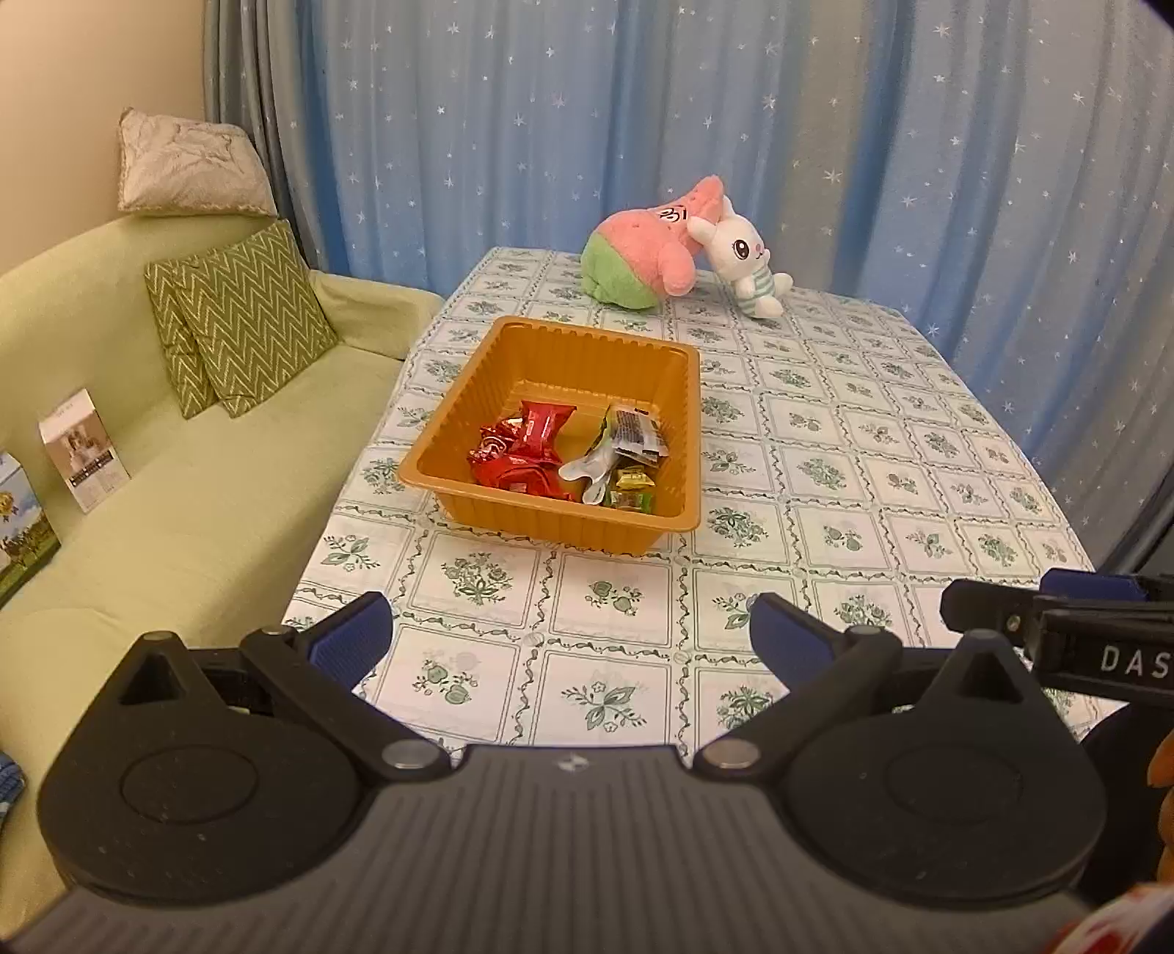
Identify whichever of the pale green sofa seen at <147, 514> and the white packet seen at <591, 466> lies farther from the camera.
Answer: the pale green sofa
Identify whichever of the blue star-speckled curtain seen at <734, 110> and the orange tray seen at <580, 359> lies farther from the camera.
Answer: the blue star-speckled curtain
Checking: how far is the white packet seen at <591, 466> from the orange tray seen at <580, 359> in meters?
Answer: 0.160 metres
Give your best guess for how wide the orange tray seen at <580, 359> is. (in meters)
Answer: 0.215 metres
